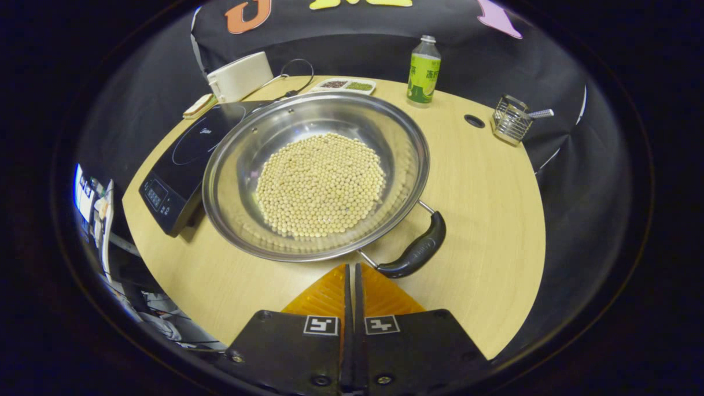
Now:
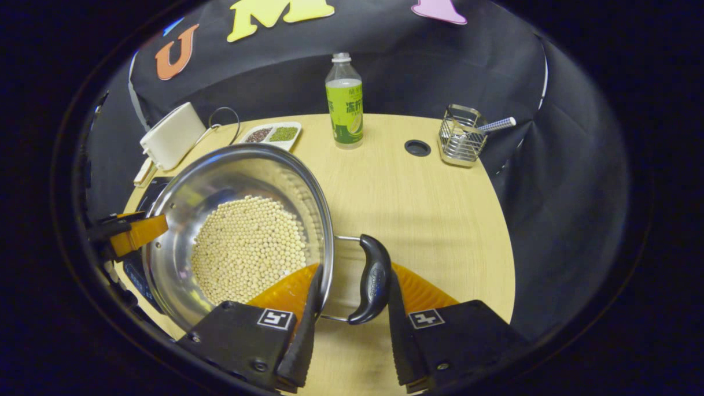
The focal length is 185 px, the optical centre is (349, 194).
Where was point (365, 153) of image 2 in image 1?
[432, 114]
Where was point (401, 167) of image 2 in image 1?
[461, 131]
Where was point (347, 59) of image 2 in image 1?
[433, 40]
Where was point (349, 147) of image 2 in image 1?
[419, 106]
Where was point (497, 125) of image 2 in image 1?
[541, 113]
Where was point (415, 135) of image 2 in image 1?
[472, 112]
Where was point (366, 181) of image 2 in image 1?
[433, 133]
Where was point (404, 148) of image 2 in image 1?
[463, 119]
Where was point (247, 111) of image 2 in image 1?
[318, 68]
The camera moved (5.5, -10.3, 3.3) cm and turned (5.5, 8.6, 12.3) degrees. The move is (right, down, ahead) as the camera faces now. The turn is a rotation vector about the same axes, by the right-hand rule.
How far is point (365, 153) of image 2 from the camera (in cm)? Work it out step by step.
Same point in image 1: (432, 114)
Lens distortion: too large to triangulate
Estimated depth: about 35.7 cm
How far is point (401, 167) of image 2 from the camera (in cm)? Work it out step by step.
Same point in image 1: (461, 131)
Lens distortion: too large to triangulate
Estimated depth: about 32.8 cm
